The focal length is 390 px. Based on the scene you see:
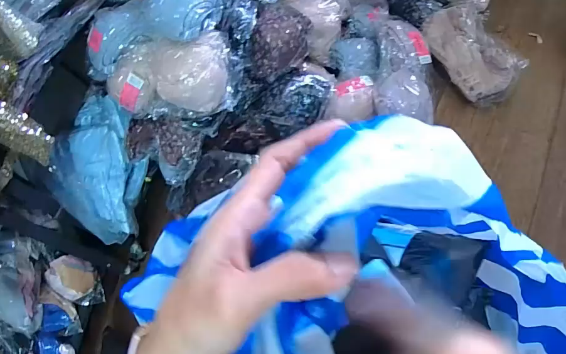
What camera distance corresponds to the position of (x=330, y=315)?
0.175m

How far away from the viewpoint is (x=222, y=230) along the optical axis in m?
0.168

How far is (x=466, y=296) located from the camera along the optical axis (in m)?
0.433

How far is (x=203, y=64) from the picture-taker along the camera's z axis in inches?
21.11

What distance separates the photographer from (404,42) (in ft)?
2.365

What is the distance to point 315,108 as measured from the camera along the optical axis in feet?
2.191

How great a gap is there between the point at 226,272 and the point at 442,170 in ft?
0.343

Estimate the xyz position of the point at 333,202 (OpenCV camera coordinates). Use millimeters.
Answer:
(20, 10, 154)

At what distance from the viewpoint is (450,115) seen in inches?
28.23

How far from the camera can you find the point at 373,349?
11.61 inches

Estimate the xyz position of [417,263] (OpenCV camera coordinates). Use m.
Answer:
(0.167, 0.108, 0.452)

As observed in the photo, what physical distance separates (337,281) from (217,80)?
1.515 feet

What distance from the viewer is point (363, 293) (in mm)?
301

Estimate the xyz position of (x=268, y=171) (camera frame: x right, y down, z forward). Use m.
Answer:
(-0.007, -0.003, 0.187)
